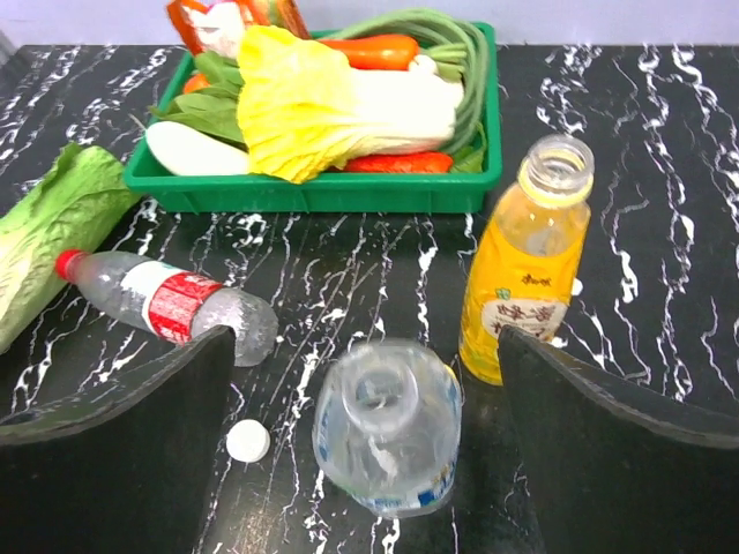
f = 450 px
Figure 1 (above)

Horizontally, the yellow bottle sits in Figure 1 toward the right.
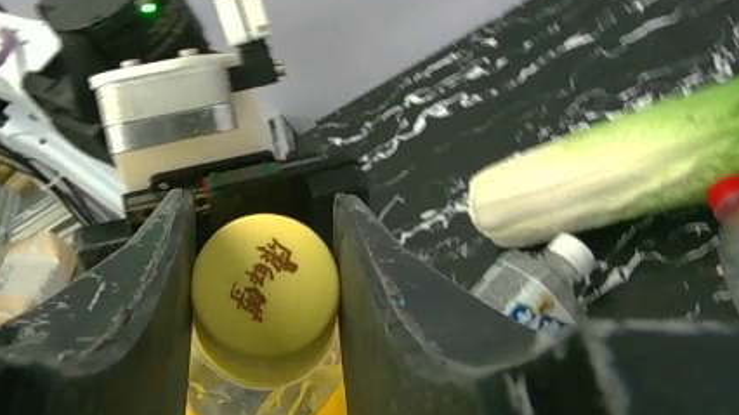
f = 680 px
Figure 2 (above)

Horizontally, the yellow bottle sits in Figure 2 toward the left.
